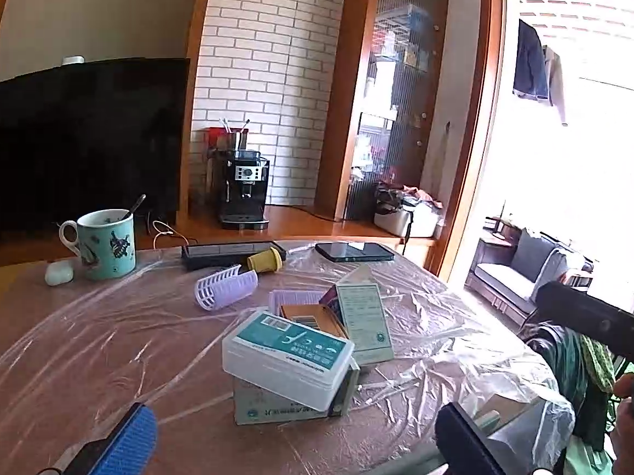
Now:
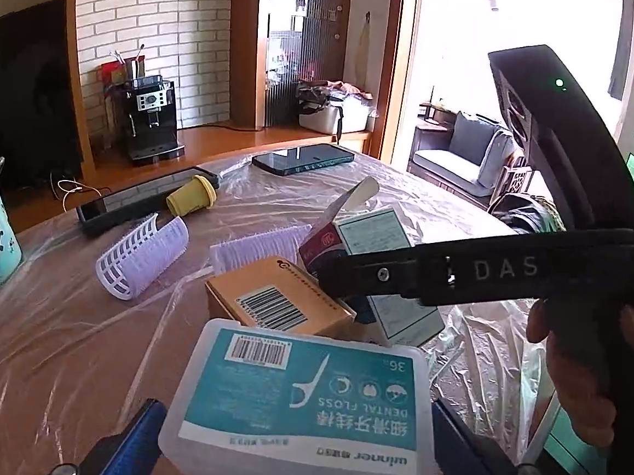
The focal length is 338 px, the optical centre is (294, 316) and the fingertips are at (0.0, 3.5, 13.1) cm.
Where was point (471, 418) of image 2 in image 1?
[404, 423]
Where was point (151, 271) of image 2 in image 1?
[229, 297]
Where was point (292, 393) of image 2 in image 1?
[284, 338]
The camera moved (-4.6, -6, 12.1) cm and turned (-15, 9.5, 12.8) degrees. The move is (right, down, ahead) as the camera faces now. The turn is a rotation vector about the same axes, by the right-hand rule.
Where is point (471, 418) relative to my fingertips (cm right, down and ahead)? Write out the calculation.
Match in image 1: (404, 423)
Lens distortion: too large to triangulate
Depth by eye: about 17.2 cm
Right of the camera: about 10.4 cm
Down from the camera: about 6.0 cm
From the fingertips = (right, down, depth) - fingertips = (10.4, 6.0, 17.2) - (0.0, 3.5, 13.1) = (10.4, 2.5, 4.1) cm
Between the fingers? no
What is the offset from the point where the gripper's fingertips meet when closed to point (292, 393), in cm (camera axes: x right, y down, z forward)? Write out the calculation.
Match in image 1: (284, 338)
Lens distortion: small
Without the rotation = (284, 338) rotated by (15, -9.5, -12.8) degrees = (222, 257)
Disparity in y = 257 - 393 = -136 px
Pixels from centre = 257 - 316 = -59 px
Depth = (focal length * move down - pixels from centre * move ahead) / disparity = (338 * (-6) - (-59) * 12.1) / (-136) = (-2028 - (-713.9)) / (-136) = -1314.1 / (-136) = 9.7 cm
Right of the camera = (x - centre x) * depth / focal length = (292 - 294) * 9.7 / 338 = -0.1 cm
Down from the camera = (y - centre y) * depth / focal length = (393 - 316) * 9.7 / 338 = 2.2 cm
From the fingertips = (right, down, depth) - fingertips = (-0.1, 2.2, 9.7) - (0.0, 3.5, 13.1) = (-0.1, -1.3, -3.4) cm
Between the fingers? no
